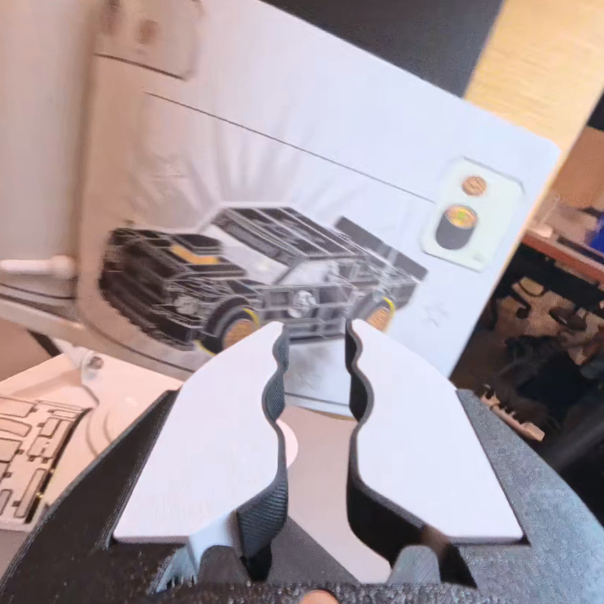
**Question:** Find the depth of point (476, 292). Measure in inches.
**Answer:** It's 5.8 inches away.

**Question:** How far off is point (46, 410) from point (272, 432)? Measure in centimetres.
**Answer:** Close to 29.2 centimetres.

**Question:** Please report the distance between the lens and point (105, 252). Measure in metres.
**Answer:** Depth: 0.157 metres.

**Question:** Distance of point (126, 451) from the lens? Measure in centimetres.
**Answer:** Close to 7.6 centimetres.

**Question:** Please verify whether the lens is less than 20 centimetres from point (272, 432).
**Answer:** Yes.

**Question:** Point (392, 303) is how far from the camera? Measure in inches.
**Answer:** Depth: 5.9 inches.

